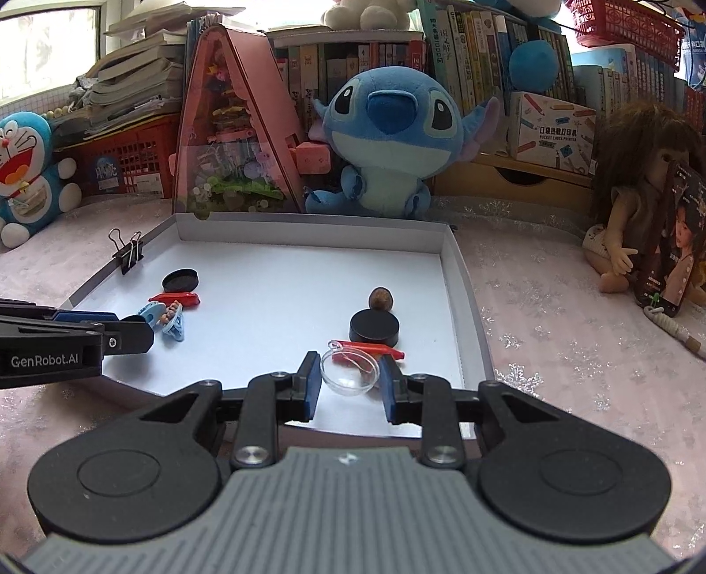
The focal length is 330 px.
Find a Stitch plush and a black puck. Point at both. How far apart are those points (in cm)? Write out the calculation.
Stitch plush: at (393, 122), depth ≈ 28.2 cm
Black puck: at (371, 326), depth ≈ 21.9 cm
Offset in the image plane ≈ 18.0 cm
Depth offset = 28.2 − 21.9 = 6.3 cm
Distance = √(offset in the image plane² + depth offset²) = √(18.0² + 6.3²) = 19.1 cm
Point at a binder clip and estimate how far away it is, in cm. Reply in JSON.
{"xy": [128, 254], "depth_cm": 26.4}
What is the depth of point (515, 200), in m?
0.391
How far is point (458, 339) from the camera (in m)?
0.219
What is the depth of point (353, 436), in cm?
12.6
